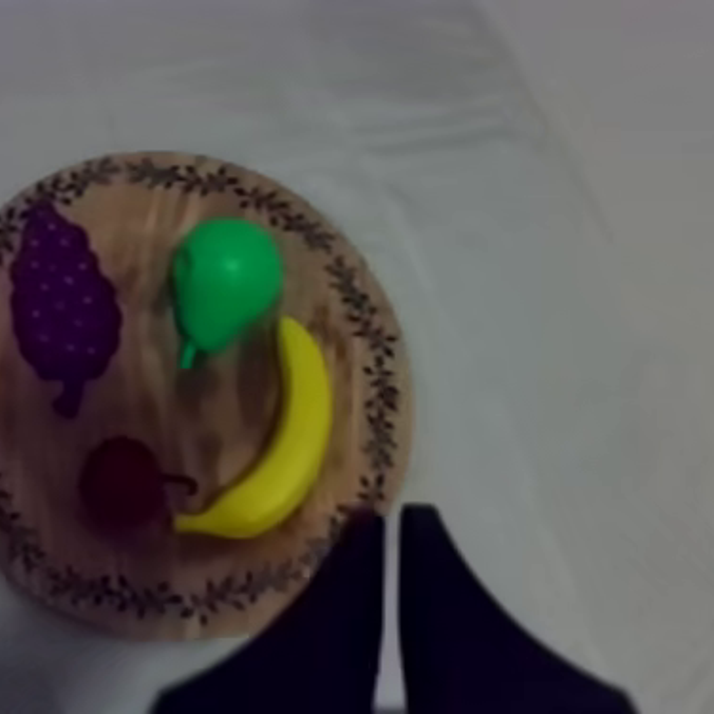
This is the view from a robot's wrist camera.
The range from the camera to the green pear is 406 millimetres.
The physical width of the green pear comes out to 63 millimetres.
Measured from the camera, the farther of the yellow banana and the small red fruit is the yellow banana.
